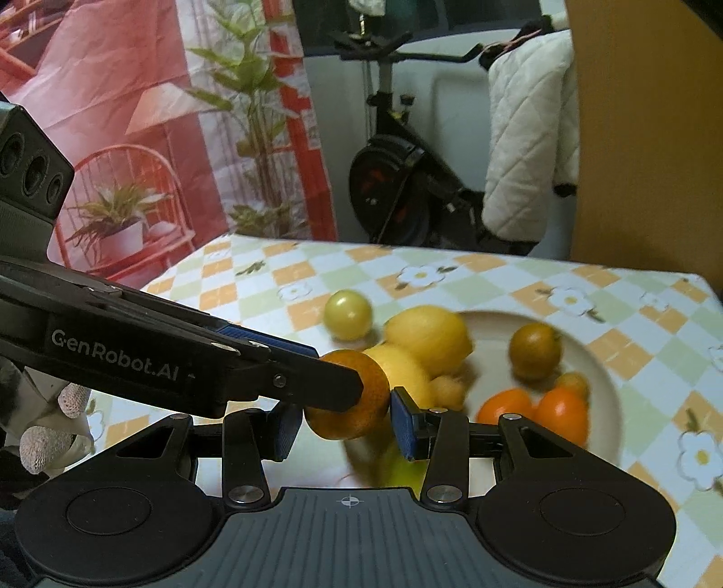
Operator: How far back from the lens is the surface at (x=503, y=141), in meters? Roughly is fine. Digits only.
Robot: 0.60
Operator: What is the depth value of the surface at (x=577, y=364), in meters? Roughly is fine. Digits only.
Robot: 0.21
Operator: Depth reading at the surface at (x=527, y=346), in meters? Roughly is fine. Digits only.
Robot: 0.21
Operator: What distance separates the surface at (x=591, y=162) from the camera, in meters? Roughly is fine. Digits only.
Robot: 0.39
